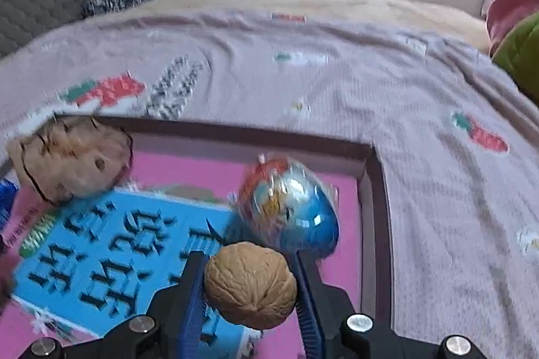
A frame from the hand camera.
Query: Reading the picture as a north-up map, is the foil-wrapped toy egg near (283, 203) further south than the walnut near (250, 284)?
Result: No.
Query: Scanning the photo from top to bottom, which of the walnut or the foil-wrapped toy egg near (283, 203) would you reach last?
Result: The walnut.
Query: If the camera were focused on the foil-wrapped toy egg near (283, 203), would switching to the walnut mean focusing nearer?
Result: Yes.
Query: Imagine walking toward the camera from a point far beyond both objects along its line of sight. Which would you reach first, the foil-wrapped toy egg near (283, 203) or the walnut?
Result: The foil-wrapped toy egg.
